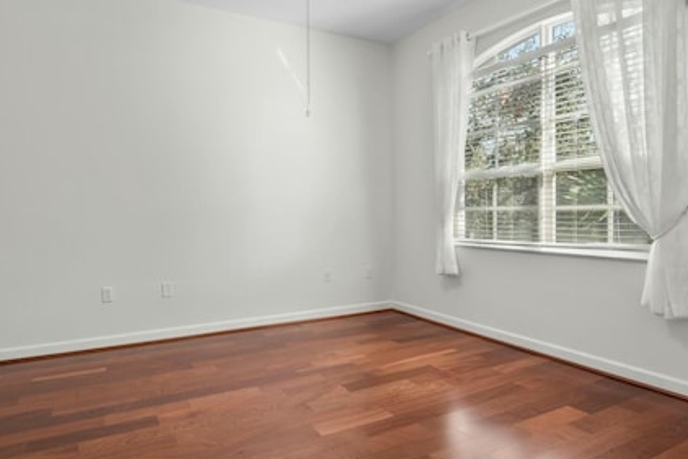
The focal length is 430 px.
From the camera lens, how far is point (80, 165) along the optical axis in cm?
312

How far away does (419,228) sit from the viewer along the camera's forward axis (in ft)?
14.6

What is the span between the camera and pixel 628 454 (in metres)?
1.98

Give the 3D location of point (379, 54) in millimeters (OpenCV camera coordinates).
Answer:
(355, -1891, 4667)

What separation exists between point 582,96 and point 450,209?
1342 mm

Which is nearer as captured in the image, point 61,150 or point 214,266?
point 61,150

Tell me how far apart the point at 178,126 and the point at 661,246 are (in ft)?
11.2

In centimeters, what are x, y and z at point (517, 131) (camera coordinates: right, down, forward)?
(132, -77, 347)

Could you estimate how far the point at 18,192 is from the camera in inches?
114

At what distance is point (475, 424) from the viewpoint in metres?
2.21

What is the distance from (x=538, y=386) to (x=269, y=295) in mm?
2294

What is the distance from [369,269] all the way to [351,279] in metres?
0.24

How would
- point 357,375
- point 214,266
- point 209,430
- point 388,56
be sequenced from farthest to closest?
point 388,56
point 214,266
point 357,375
point 209,430

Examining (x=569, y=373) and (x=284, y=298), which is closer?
(x=569, y=373)

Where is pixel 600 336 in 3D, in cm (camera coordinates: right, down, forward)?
(163, 68, 297)

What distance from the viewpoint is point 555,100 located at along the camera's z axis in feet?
10.5

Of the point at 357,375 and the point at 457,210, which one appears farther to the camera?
the point at 457,210

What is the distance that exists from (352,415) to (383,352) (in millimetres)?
1082

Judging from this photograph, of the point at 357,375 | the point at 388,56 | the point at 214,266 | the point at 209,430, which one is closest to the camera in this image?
the point at 209,430

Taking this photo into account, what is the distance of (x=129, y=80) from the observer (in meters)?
3.30

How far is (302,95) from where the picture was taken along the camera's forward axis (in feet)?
13.7

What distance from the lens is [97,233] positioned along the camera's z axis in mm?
3202

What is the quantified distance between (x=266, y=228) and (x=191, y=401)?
1.89 meters
